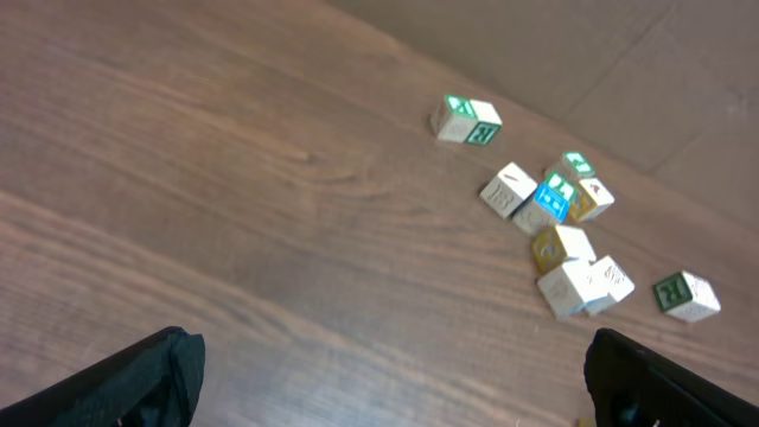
jaw tips to the letter cube at (512, 185) forward along the gripper's axis ... 22.5 centimetres
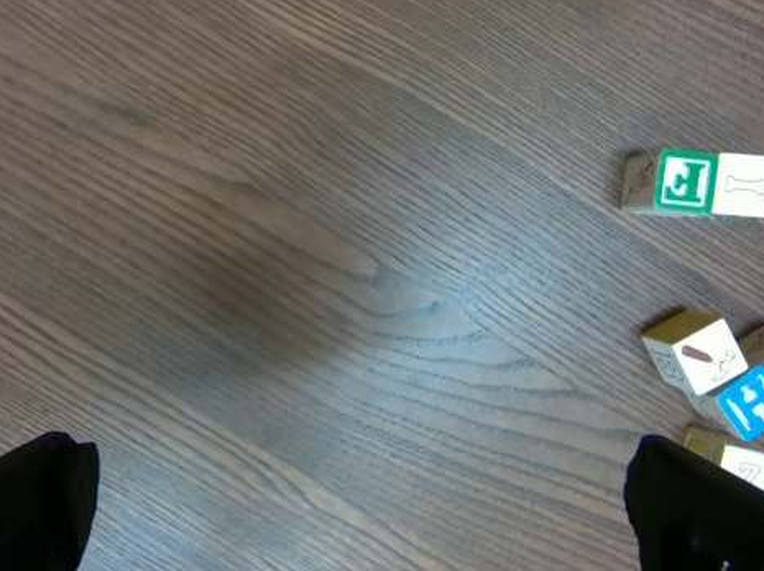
jaw tips to the letter cube at (681, 182) forward along the gripper's axis ... 18.7 centimetres
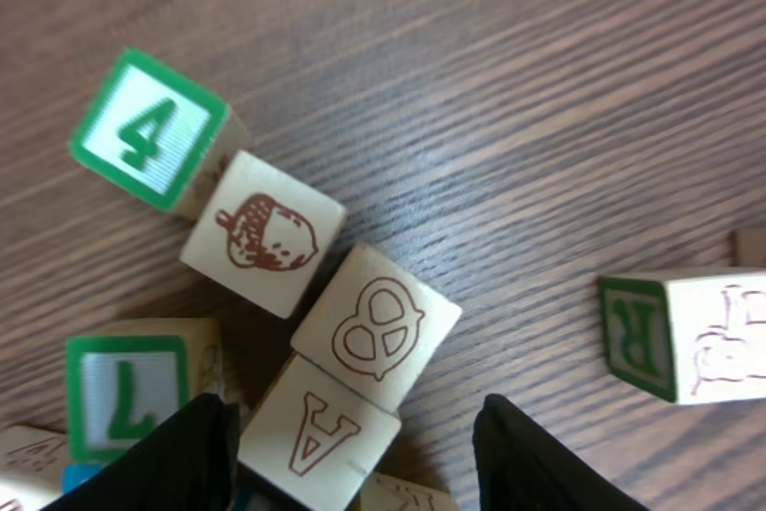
jaw tips to the pale wooden cube at (317, 437) forward along the gripper's axis ... 0.7 centimetres
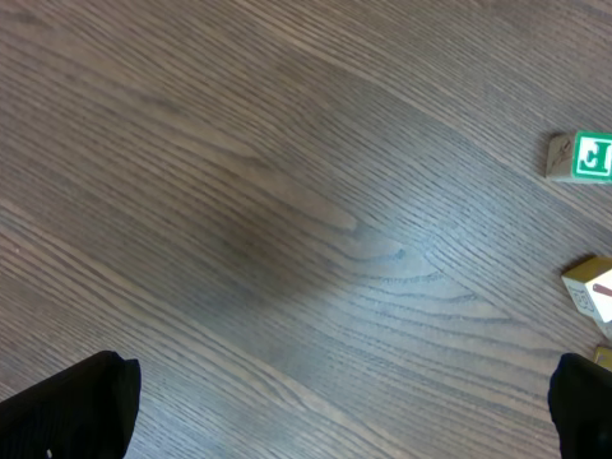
jaw tips to the letter cube at (592, 157) forward along the gripper's axis ... 18.7 centimetres
